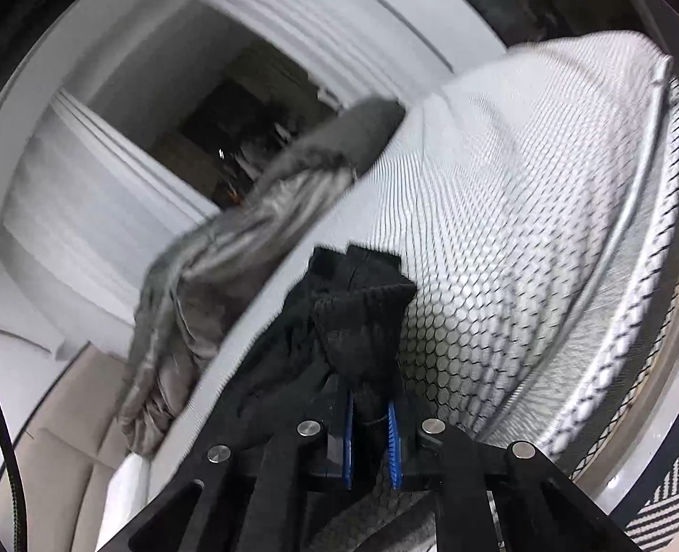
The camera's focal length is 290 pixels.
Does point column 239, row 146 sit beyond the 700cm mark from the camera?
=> nope
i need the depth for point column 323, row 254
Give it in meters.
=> Maybe 0.384m.
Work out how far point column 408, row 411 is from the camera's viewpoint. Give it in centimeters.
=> Point column 408, row 411 sits about 8.4cm away.
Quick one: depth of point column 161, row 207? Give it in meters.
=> About 1.728m from the camera.
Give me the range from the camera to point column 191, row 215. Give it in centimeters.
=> About 178.1cm from the camera.
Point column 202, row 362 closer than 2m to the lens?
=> yep
